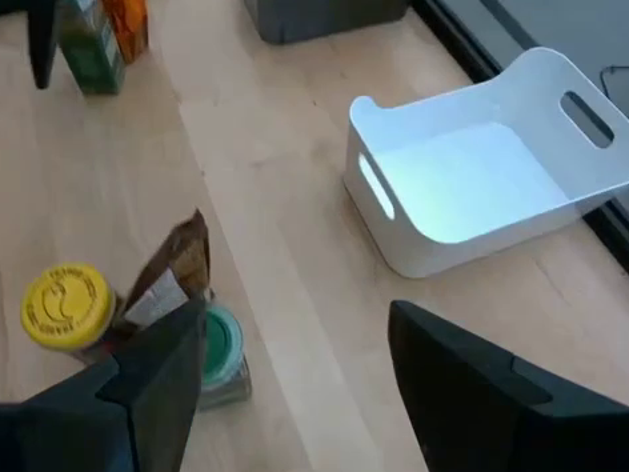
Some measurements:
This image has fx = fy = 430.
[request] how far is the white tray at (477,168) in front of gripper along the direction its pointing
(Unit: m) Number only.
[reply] 0.297
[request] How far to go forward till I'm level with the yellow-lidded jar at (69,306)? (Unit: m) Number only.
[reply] 0.109
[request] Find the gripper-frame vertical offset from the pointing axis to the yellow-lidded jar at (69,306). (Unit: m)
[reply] 0.058 down
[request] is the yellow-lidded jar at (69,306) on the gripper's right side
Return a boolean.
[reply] false
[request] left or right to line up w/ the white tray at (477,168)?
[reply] right
